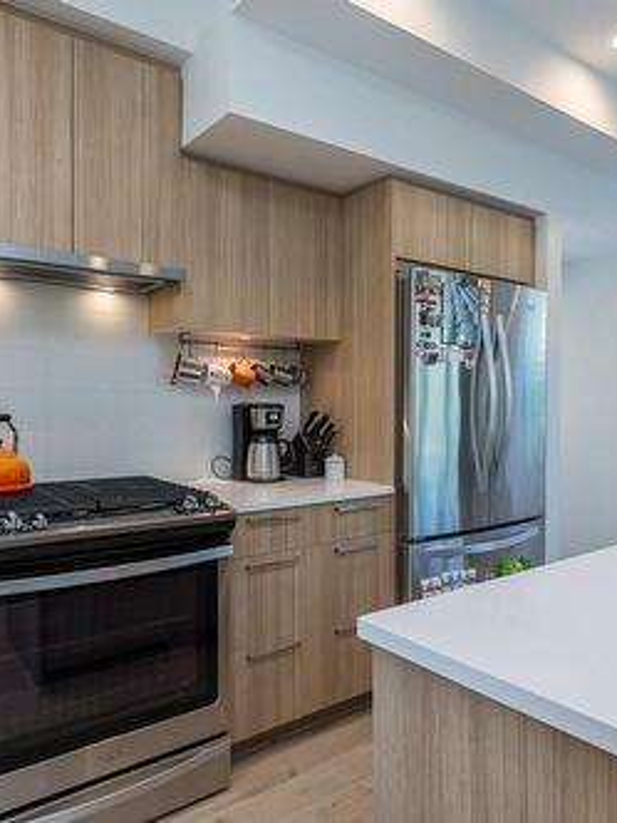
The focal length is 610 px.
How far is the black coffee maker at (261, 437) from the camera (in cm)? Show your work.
Endpoints: (258, 402), (258, 482)
Real size: about 35.4 cm
Apparent size = 482 - 402 = 80 px
Depth = focal length * real size / apparent size = 610 * 35.4 / 80 = 269.9 cm
